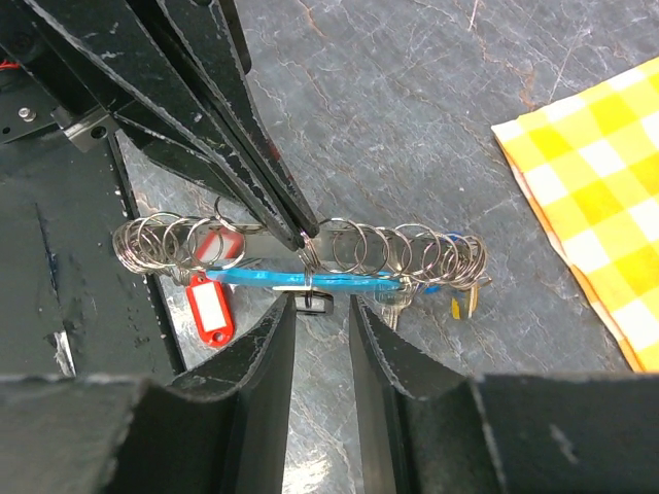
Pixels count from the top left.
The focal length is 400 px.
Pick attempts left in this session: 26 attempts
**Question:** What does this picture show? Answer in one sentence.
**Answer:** A black robotic gripper is near a bunch of metal rings with a blue strip and a red tag, above a grey veined surface with a checked cloth on the right.

**Question:** How far should I advance the hand so its fingertips are level with the point at pixel (211, 309)?
**Answer:** approximately 2.3 in

**Question:** Relative to where the hand is now, is the point at pixel (211, 309) left or right?
**Answer:** left

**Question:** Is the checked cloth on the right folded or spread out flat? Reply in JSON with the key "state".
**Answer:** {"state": "folded"}

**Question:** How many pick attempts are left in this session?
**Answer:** There are 26 attempts left in this session.

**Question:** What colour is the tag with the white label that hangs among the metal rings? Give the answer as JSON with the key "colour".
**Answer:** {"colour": "red"}

